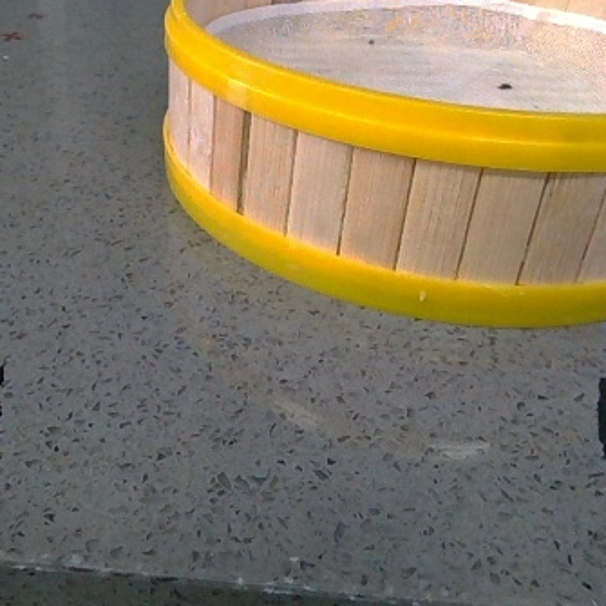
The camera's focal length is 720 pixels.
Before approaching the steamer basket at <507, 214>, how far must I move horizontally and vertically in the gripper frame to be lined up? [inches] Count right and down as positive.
(2.7, 0.9)

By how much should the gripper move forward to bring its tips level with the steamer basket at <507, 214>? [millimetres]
99

